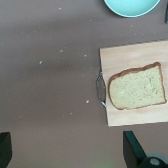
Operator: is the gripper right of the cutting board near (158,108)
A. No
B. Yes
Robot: A
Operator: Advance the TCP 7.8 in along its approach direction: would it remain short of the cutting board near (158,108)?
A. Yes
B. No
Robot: A
